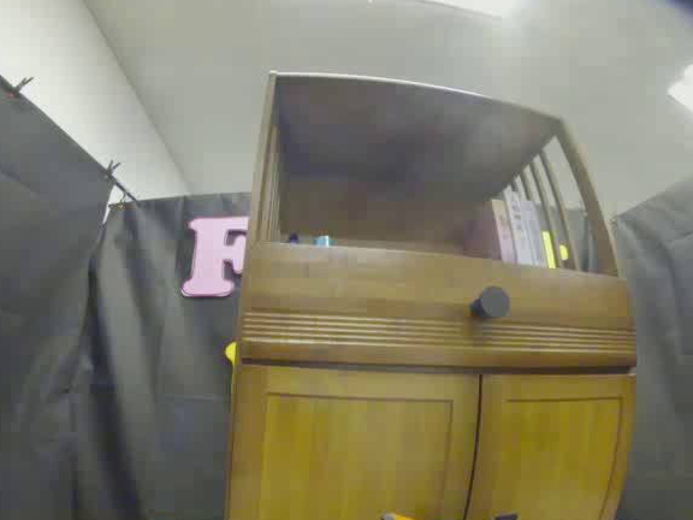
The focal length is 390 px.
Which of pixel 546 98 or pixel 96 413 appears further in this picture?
pixel 546 98

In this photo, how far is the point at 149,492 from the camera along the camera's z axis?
2.918ft

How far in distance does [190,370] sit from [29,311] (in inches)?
23.33

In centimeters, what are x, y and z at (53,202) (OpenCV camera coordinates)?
(-99.2, -28.8, 105.7)

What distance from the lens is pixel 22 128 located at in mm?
876

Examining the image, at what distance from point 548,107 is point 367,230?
1.719 m

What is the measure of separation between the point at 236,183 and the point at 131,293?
1480 millimetres

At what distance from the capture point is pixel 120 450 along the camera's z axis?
37.08 inches

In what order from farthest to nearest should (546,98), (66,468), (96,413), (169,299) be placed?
(546,98) > (169,299) > (96,413) > (66,468)

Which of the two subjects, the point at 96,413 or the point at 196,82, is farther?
the point at 196,82

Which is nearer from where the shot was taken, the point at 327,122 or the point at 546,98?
the point at 327,122

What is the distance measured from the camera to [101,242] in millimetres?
1356

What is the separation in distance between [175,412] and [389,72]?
6.677 ft

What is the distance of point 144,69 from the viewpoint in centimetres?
169.1

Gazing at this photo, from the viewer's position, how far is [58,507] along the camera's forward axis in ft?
2.227

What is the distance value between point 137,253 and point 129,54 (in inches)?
52.19

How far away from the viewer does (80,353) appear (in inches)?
42.50

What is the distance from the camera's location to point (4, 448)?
1.961 feet

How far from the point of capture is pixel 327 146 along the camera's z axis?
3.286 ft

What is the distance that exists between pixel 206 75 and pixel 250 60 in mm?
269

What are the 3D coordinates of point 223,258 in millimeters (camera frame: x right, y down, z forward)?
(-459, -16, 1397)

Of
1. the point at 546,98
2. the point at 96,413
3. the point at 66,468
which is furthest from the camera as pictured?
the point at 546,98

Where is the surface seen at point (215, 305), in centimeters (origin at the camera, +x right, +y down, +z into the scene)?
(-46.1, 17.5, 129.8)
